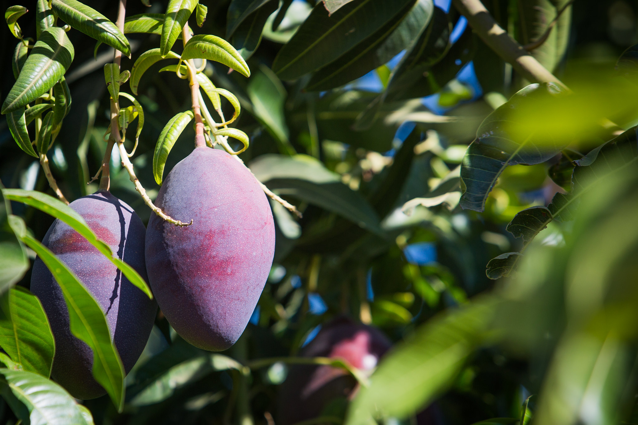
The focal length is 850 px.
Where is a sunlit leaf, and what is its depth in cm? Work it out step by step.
Pixel: (168, 141)
Opposite edges: (153, 175), (182, 112)
Apparent size = sqrt((182 - 153)**2 + (175 - 112)**2) = 69 px
Real size ~ 4.1 cm
Depth = focal length * real size / apparent size = 850 * 4.1 / 69 = 50.5 cm
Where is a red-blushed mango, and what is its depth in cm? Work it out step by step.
Pixel: (99, 284)
Opposite edges: (86, 399), (105, 190)
Apparent size = sqrt((105 - 86)**2 + (399 - 190)**2) = 210 px
Real size ~ 12.3 cm
Depth = focal length * real size / apparent size = 850 * 12.3 / 210 = 49.8 cm
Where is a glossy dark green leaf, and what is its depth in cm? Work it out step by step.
Pixel: (87, 323)
Opposite edges: (29, 235), (123, 405)
Apparent size = sqrt((123 - 29)**2 + (405 - 235)**2) = 194 px
Real size ~ 10.0 cm
Depth = focal length * real size / apparent size = 850 * 10.0 / 194 = 43.8 cm
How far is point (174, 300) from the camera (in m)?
0.490
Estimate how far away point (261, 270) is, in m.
0.512
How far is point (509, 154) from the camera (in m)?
0.565
